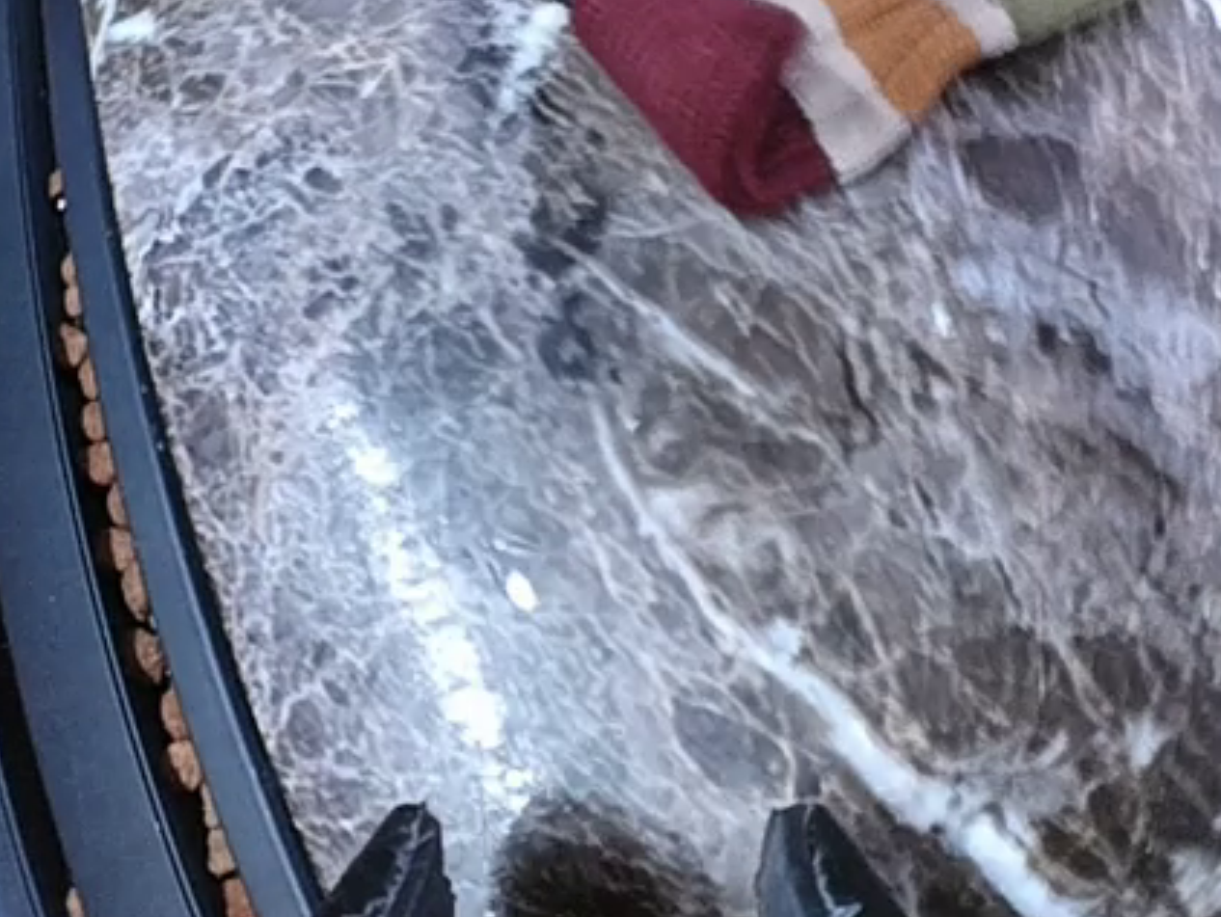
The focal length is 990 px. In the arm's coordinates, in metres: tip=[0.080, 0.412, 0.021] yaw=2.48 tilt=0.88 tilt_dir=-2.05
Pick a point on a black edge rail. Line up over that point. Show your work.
Black edge rail: at (270, 854)
Going straight down, the gripper lands at: (637, 841)
Offset right in the picture ≈ -0.049 m
Offset up in the picture ≈ -0.005 m
Picture right, in the arm's axes = (cos(yaw), sin(yaw)) = (cos(2.48), sin(2.48)) = (-0.789, 0.614)
Picture up, in the arm's axes = (-sin(yaw), cos(yaw)) = (-0.614, -0.789)
Move = offset right × picture right + offset up × picture up = -0.049 × (-0.789, 0.614) + (-0.005) × (-0.614, -0.789) = (0.042, -0.026) m
Goal = tip + move = (0.080, 0.412) + (0.042, -0.026) = (0.122, 0.386) m
Length of the move = √(0.042² + (-0.026)²) = 0.049 m
Lined up before the move (within 0.02 m)? 0.049 ≥ 0.02, so no
